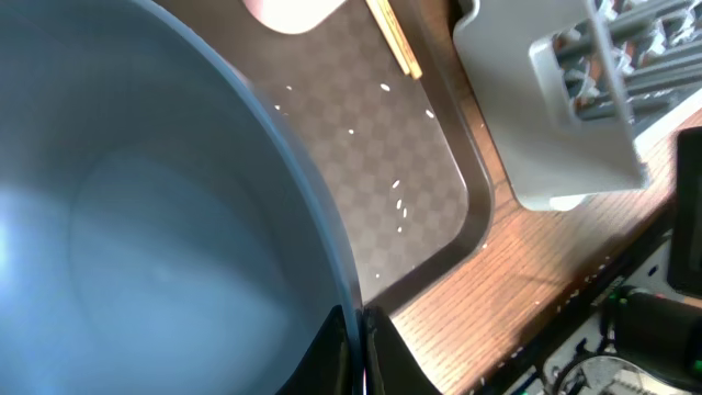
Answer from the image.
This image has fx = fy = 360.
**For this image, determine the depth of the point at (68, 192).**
14.6 cm.

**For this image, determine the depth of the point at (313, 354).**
6.6 cm.

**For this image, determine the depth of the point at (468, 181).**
28.0 cm.

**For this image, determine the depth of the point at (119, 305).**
15.0 cm.

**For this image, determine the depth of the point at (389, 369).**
6.1 cm.

